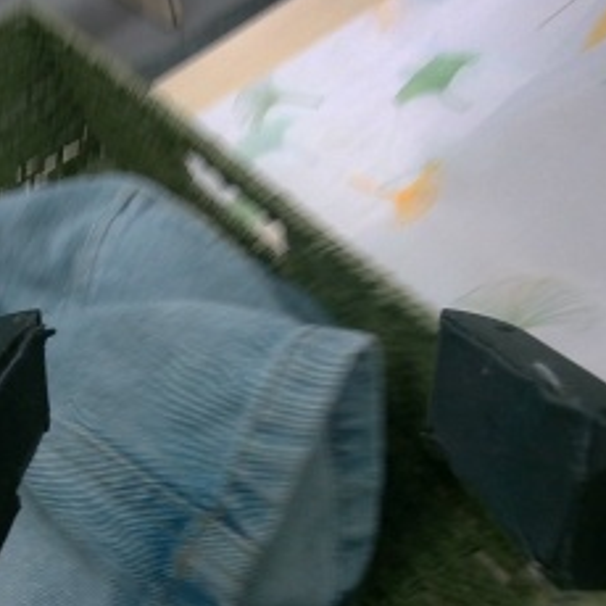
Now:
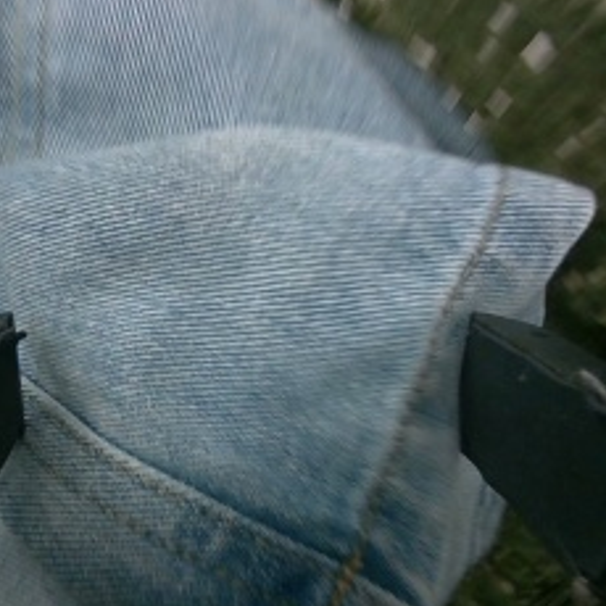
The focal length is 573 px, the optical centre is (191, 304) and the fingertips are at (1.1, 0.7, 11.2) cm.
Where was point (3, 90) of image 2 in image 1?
[68, 286]
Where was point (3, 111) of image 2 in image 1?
[66, 296]
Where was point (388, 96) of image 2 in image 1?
[273, 297]
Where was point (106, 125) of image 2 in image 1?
[118, 302]
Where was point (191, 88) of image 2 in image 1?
[162, 287]
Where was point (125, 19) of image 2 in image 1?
[136, 256]
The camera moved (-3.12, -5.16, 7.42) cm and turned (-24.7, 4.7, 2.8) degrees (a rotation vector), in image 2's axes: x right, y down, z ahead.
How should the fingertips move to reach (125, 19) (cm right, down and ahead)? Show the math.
In image 1: (136, 256)
Lens distortion: small
Corrected for the turn = (136, 256) rotated by (24.7, -4.7, -2.8) degrees = (66, -18)
Shift in x = 66 − 125 = -59 px
Pixels from centre = 66 − 191 = -125 px
Depth = (focal length × move right − pixels from centre × move ahead) ÷ shift = (573 × (-3.12) − (-125) × 7.42) ÷ (-59) = (-1787.76 − (-927.5)) ÷ (-59) = -860.26 ÷ (-59) = 14.6 cm
Right of the camera = (x − centre x) × depth ÷ focal length = (125 − 191) × 14.6 ÷ 573 = -1.7 cm
Down from the camera = (y − centre y) × depth ÷ focal length = (19 − 304) × 14.6 ÷ 573 = -7.3 cm
From the fingertips = (right, down, depth) − fingertips = (-1.7, -7.3, 14.6) − (1.1, 0.7, 11.2) = (-2.8, -8.0, 3.4) cm
Between the fingers? no
